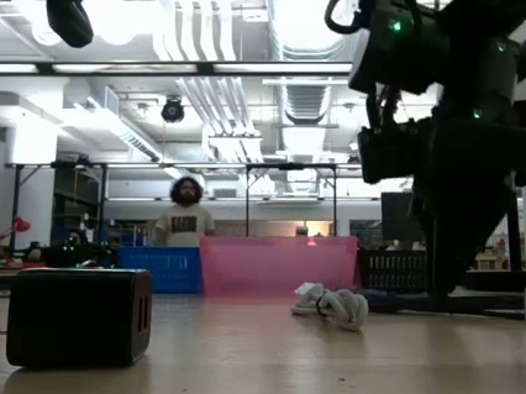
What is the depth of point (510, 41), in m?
0.306
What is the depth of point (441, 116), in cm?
30.4
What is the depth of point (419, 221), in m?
0.336
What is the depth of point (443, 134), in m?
0.229
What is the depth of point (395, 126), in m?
0.290
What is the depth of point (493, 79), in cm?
29.9
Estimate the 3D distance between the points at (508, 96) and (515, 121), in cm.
2.3
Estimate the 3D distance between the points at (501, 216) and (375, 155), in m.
0.098
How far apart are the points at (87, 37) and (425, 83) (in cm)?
36.8
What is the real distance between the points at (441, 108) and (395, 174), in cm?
6.3
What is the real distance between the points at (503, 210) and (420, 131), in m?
0.084
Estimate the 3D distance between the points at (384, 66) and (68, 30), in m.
0.346
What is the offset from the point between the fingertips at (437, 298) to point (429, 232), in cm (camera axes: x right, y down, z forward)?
0.4, -4.7, 3.3
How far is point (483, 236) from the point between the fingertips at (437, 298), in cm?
5.8
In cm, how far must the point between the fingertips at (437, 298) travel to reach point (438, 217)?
6.4
